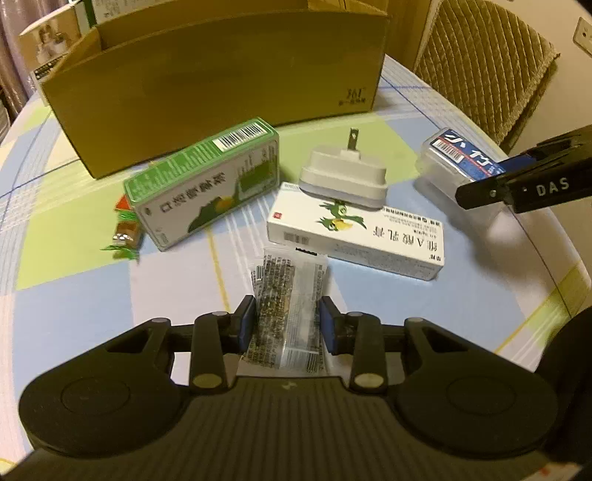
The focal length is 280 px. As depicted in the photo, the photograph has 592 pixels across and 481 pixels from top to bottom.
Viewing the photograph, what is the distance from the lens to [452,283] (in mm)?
187

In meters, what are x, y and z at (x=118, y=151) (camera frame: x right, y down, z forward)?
(-0.167, -0.082, 0.224)

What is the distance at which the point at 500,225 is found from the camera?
22.0cm

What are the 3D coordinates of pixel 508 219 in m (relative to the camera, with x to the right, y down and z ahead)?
(0.233, -0.017, 0.225)

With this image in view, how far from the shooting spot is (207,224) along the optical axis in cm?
20.6

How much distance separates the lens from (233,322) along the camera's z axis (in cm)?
10.4

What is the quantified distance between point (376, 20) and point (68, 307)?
1.233 ft

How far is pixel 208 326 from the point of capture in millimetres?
90

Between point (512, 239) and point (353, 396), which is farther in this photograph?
point (512, 239)

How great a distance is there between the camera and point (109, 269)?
0.187 m

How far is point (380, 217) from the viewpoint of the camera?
0.602 feet

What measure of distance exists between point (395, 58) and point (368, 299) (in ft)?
3.257

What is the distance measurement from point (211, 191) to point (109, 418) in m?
0.162

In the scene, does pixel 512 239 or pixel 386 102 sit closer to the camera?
pixel 512 239

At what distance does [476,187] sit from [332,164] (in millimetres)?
104

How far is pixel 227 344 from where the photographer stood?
0.317ft

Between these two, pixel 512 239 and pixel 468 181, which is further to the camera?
pixel 512 239
